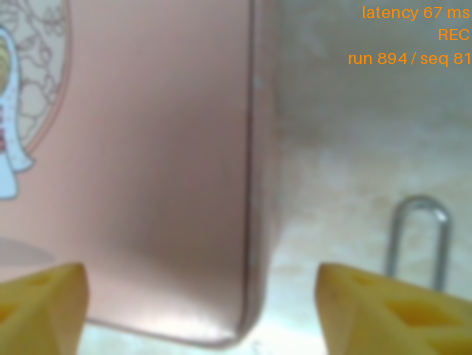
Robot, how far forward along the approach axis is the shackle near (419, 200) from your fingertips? Around 6.4 centimetres
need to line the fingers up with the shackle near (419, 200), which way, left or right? Right
